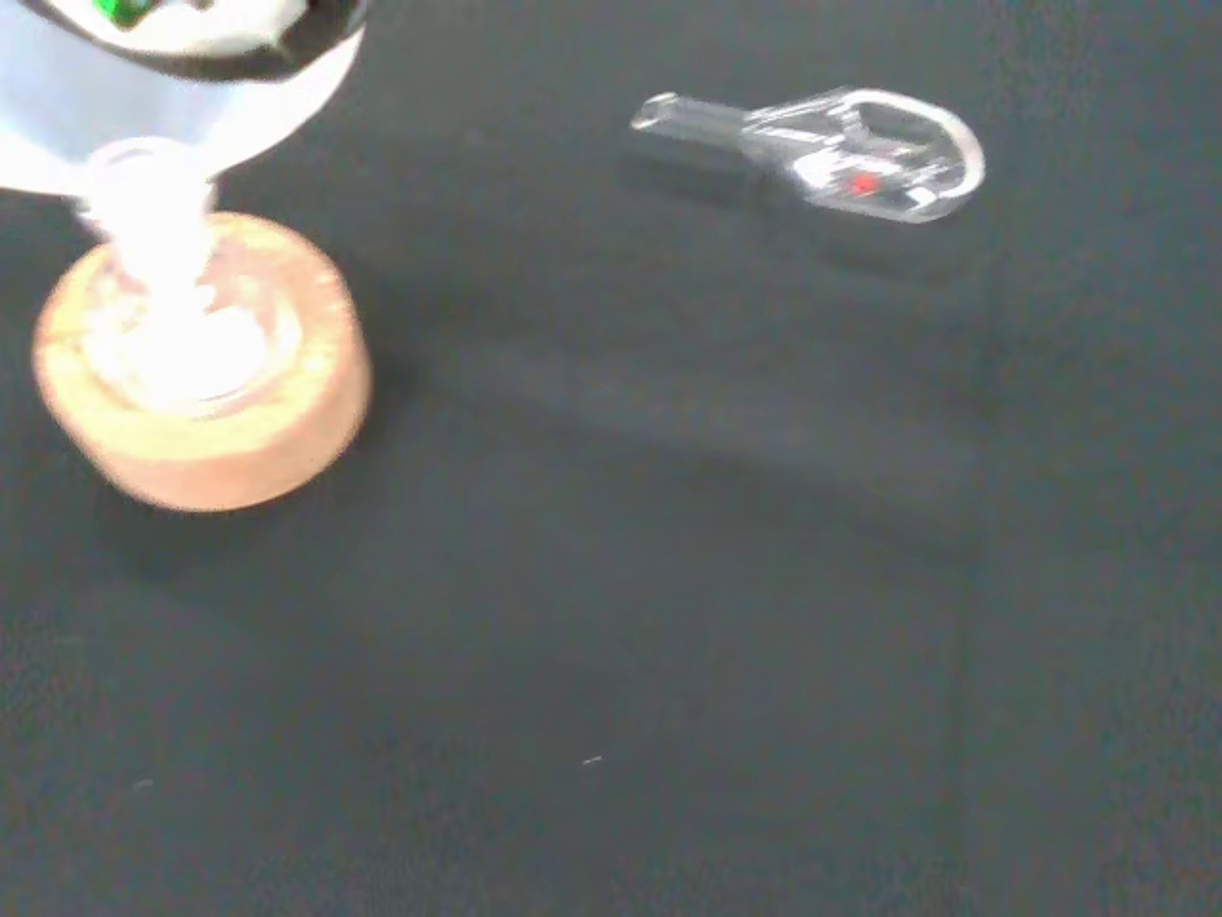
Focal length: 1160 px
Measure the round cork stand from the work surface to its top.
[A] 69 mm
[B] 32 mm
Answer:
B
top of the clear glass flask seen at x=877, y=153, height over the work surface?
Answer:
20 mm.
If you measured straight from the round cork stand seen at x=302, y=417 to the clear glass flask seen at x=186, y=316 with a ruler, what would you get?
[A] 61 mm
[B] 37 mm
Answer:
B
